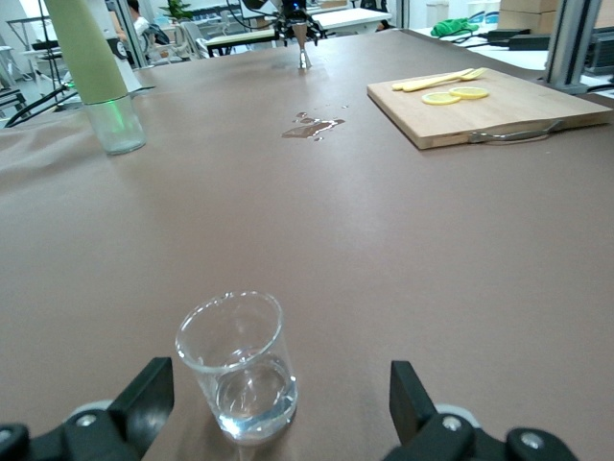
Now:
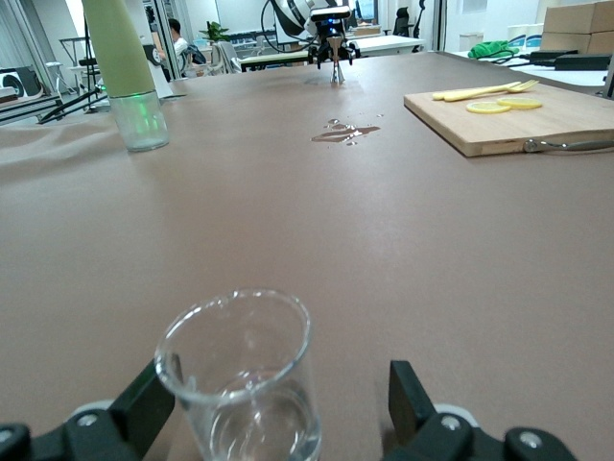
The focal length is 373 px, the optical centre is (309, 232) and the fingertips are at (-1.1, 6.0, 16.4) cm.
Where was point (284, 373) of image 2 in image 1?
[266, 349]
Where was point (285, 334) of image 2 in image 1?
[265, 321]
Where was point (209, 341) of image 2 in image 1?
[210, 330]
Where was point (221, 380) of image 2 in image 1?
[221, 358]
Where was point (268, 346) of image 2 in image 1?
[253, 330]
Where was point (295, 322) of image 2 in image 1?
[272, 312]
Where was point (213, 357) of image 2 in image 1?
[214, 342]
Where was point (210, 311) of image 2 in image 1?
[209, 309]
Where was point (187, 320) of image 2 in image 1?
[194, 317]
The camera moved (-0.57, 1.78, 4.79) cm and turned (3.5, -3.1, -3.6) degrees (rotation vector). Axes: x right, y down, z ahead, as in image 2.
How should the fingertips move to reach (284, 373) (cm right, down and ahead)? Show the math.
In image 1: (266, 349)
Lens distortion: small
Corrected for the turn = (266, 349) rotated by (-3.5, 3.1, 3.6) degrees = (278, 371)
Disparity in x = 278 − 284 = -6 px, too small to triangulate
Depth by eye ≈ 15.0 cm
Right of the camera = (x − centre x) × depth ÷ focal length = (284 − 309) × 15.0 ÷ 373 = -1.0 cm
Down from the camera = (y − centre y) × depth ÷ focal length = (373 − 232) × 15.0 ÷ 373 = 5.7 cm
Offset = (right, down, depth) − fingertips = (-1.0, 5.7, 15.0) − (-1.1, 6.0, 16.4) = (0.1, -0.3, -1.4) cm
Between the fingers? yes
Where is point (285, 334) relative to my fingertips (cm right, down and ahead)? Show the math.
In image 1: (265, 321)
Lens distortion: small
Corrected for the turn = (265, 321) rotated by (-3.5, 3.1, 3.6) degrees = (279, 343)
Disparity in y = 343 − 334 = 9 px, too small to triangulate
Depth by eye ≈ 17.5 cm
Right of the camera = (x − centre x) × depth ÷ focal length = (285 − 309) × 17.5 ÷ 373 = -1.1 cm
Down from the camera = (y − centre y) × depth ÷ focal length = (334 − 232) × 17.5 ÷ 373 = 4.8 cm
Offset = (right, down, depth) − fingertips = (-1.1, 4.8, 17.5) − (-1.1, 6.0, 16.4) = (0.0, -1.2, 1.1) cm
Between the fingers? maybe
